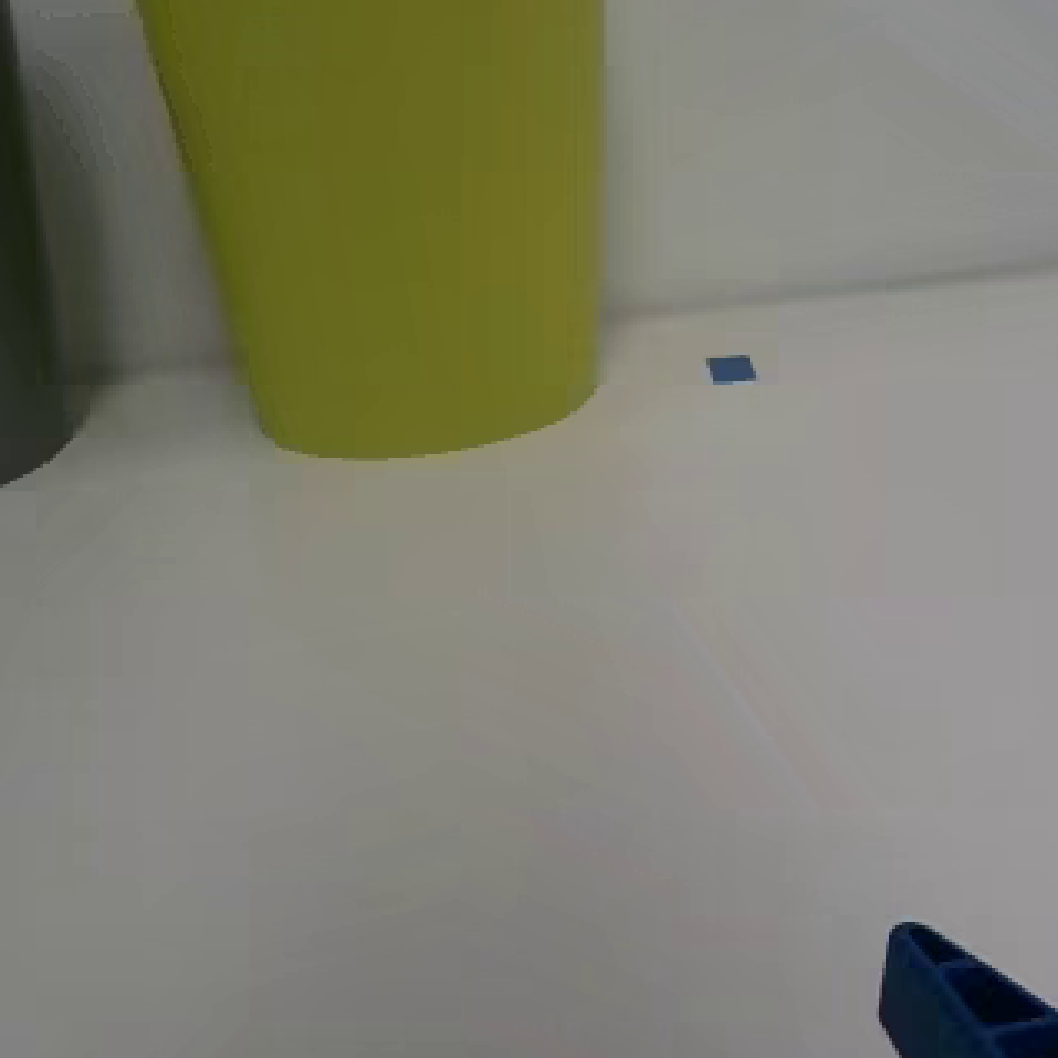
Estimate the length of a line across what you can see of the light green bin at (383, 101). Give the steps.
Physical size: about 16.7 cm
Edges: (186, 163), (600, 107)
Apparent size = sqrt((600 - 186)^2 + (163 - 107)^2) = 418 px
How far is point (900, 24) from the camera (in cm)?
61.2
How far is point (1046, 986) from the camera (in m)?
0.24
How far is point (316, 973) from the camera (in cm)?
26.9
